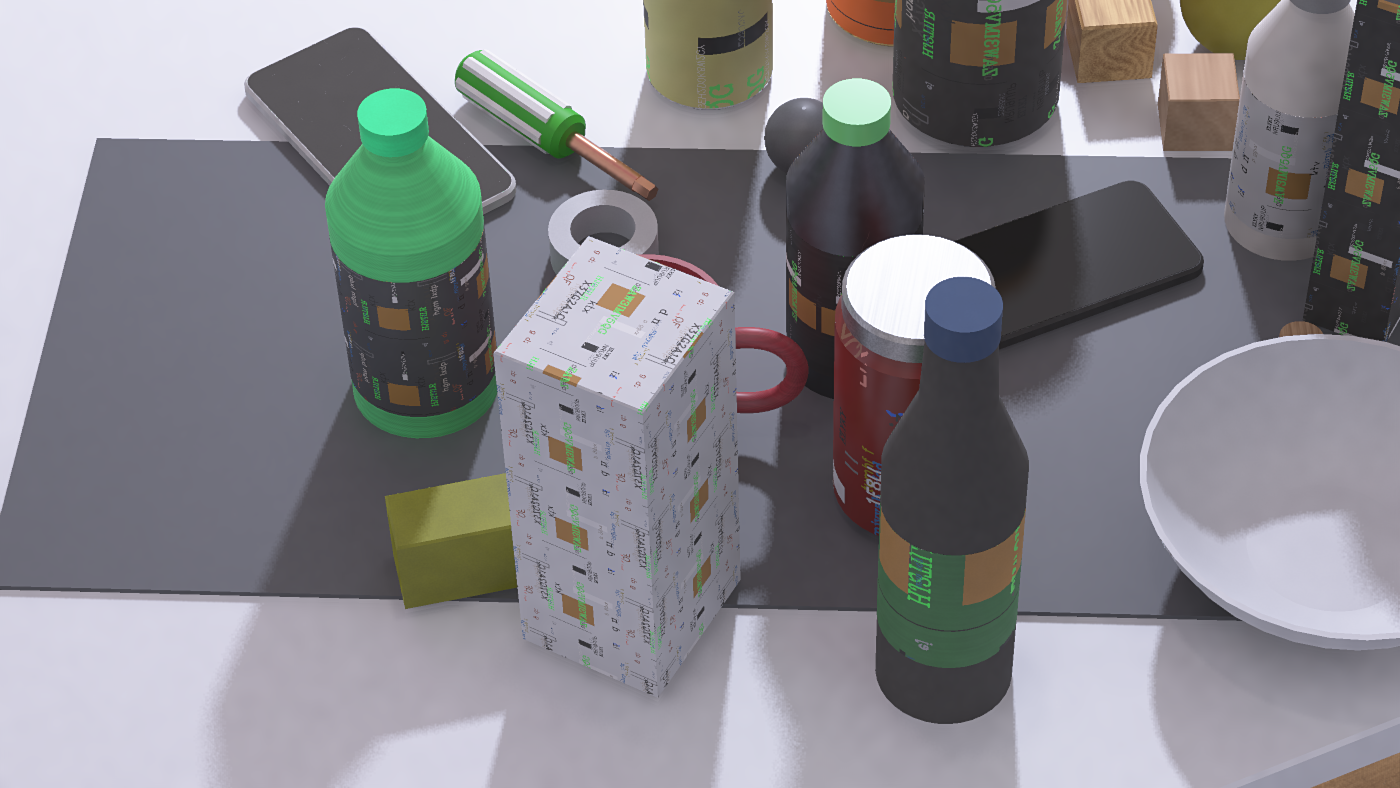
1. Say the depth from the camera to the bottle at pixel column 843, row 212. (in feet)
4.7 ft.
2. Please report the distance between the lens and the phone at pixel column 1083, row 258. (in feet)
5.1 ft.
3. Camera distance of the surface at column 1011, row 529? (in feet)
4.3 ft.
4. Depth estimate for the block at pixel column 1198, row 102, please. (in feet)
5.2 ft.
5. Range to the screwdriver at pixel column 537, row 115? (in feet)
5.3 ft.
